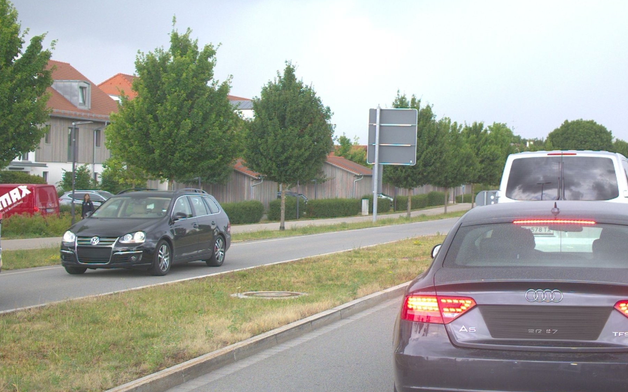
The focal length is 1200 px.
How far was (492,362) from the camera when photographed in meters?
6.15

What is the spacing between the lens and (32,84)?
2739 centimetres

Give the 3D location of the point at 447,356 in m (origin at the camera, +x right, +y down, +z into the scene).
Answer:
(0.70, 0.83, 6.22)

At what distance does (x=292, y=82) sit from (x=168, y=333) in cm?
4032

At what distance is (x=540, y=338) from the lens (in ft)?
19.9

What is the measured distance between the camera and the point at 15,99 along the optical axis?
1045 inches

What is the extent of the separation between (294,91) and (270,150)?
9.00 feet

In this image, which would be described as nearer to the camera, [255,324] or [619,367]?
[619,367]

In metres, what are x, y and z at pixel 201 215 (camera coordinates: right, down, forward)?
(-2.05, 0.35, 21.89)

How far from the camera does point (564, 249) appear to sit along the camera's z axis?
241 inches

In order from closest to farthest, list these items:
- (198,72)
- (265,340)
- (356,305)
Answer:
(265,340)
(356,305)
(198,72)

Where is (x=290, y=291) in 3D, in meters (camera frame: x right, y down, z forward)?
(-0.33, 1.32, 16.73)

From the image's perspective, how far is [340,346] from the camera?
1130cm

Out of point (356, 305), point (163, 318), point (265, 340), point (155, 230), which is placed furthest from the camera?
point (155, 230)

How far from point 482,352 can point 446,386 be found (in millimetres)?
254

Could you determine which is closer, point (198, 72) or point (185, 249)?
point (185, 249)

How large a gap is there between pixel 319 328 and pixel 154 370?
11.1 ft

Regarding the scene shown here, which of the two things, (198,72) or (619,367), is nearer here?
(619,367)

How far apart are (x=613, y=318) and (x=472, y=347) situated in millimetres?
721

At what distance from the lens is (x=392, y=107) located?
6072 centimetres

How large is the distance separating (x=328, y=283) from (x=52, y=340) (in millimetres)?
7262

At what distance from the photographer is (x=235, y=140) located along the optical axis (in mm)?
38963

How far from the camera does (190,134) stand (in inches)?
1489
